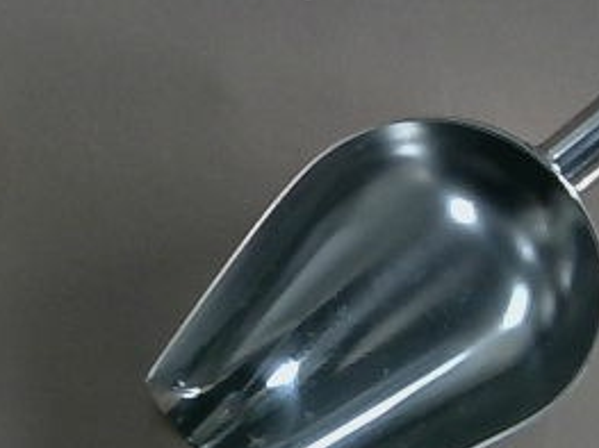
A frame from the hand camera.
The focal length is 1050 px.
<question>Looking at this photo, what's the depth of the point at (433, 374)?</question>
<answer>around 31.4 centimeters</answer>
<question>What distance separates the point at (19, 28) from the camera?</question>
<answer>around 34.1 centimeters</answer>
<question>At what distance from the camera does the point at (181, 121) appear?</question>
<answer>around 34.1 centimeters</answer>
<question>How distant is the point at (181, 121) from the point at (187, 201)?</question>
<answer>around 2.6 centimeters</answer>
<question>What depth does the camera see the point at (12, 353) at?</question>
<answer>around 35.3 centimeters</answer>
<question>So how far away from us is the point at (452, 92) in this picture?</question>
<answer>around 33.3 centimeters</answer>
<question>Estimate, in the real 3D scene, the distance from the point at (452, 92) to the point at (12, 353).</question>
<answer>around 16.8 centimeters</answer>
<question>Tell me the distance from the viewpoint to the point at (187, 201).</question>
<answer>around 34.3 centimeters</answer>
